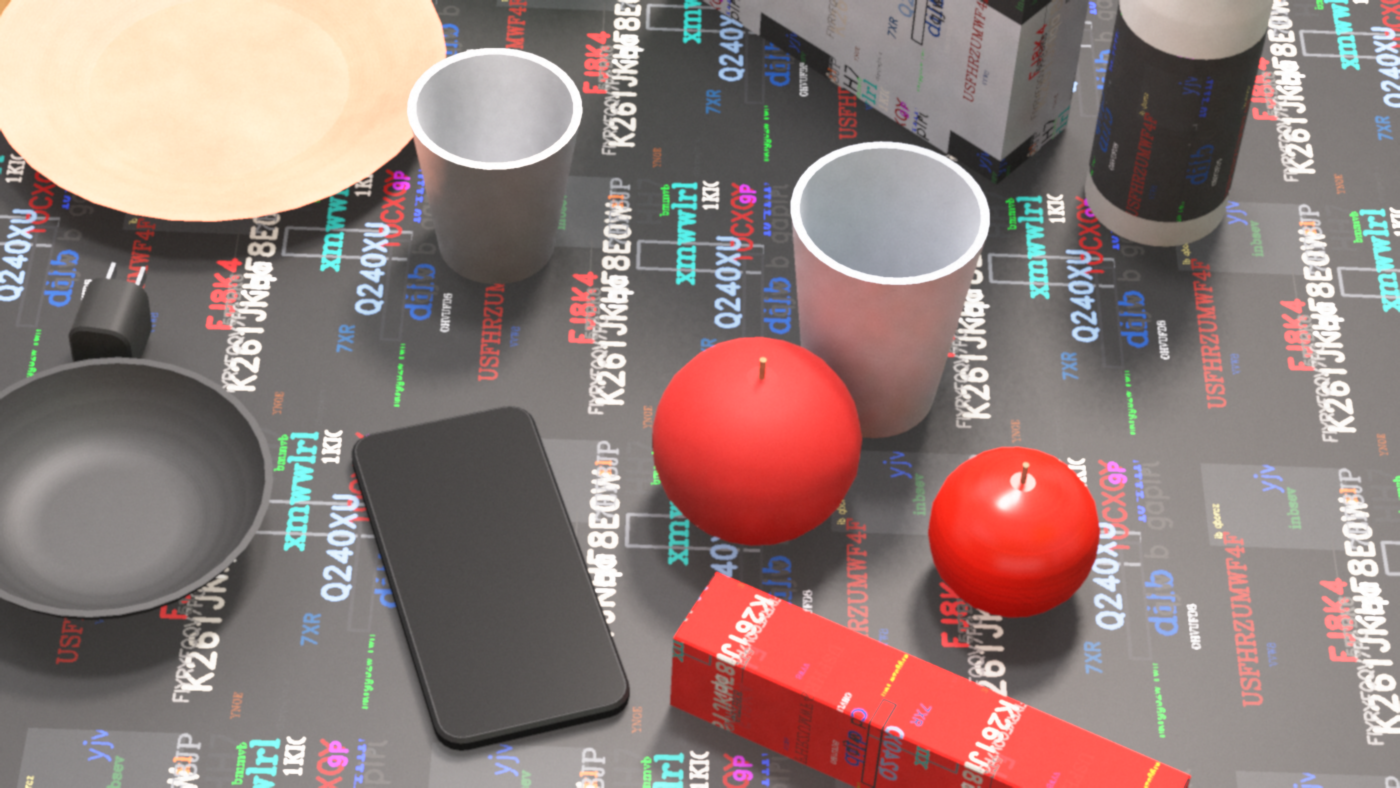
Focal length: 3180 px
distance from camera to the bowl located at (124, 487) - 1.27 m.
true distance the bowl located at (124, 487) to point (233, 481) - 0.05 m.
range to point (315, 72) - 1.44 m.
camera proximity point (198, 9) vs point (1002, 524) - Point (1002, 524).
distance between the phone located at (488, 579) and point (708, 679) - 0.11 m.
